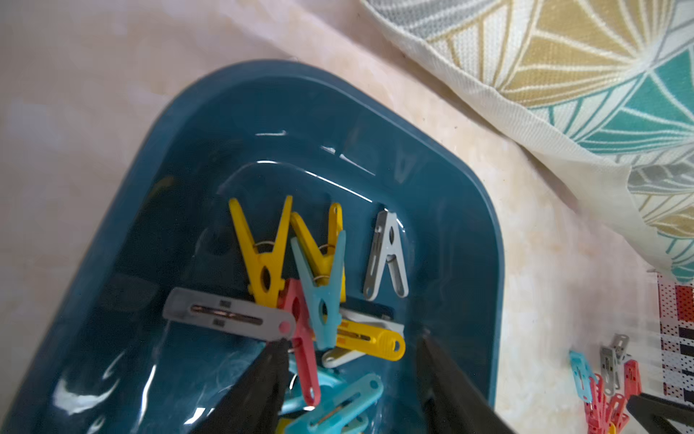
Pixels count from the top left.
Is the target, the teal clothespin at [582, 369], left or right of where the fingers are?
Right
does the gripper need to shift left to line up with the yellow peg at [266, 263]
Yep
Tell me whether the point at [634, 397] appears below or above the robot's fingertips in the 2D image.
Below
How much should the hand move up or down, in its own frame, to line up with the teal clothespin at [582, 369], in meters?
Down: 0.199 meters
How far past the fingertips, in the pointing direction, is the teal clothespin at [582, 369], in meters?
0.118 meters
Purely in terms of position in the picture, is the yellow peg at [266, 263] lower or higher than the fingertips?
Higher
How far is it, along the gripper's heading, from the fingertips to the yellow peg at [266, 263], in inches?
1.4 inches
